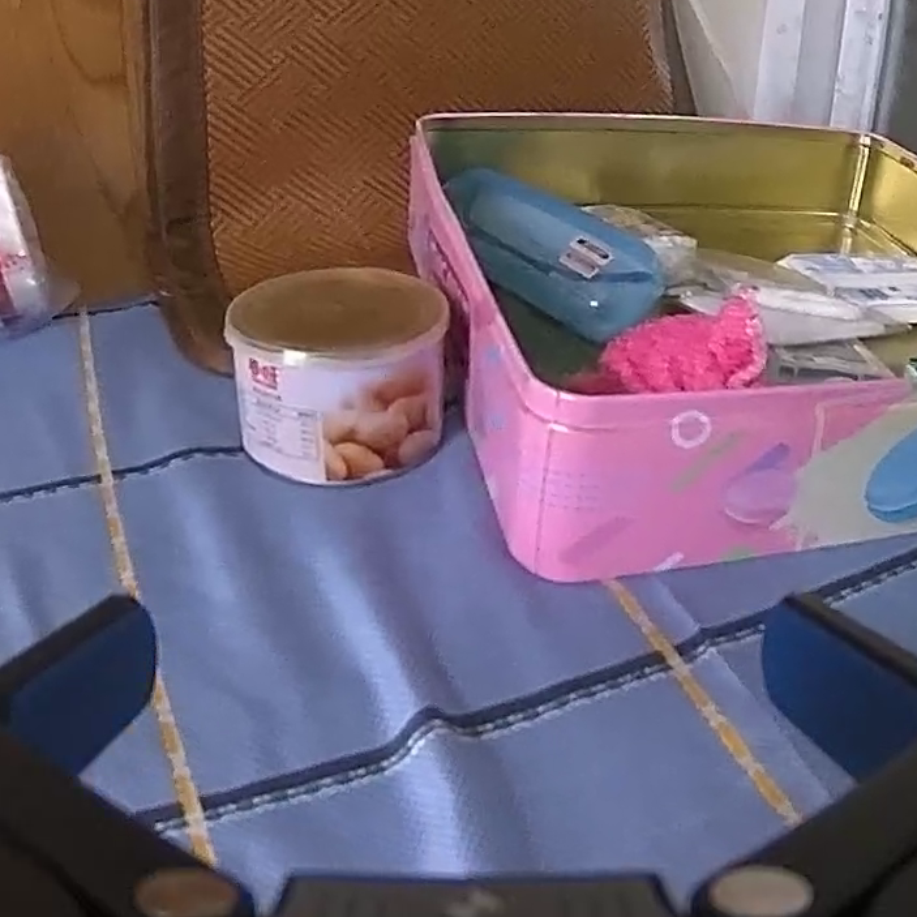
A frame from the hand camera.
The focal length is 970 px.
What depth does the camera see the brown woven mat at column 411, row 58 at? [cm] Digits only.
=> 55.7
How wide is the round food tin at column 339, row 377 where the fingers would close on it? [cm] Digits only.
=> 7.9
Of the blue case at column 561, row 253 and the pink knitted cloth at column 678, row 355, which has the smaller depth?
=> pink knitted cloth
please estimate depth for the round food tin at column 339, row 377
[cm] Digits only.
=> 33.8
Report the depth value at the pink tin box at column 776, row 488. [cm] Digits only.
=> 30.9
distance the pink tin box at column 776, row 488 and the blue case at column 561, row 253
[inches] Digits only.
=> 7.1
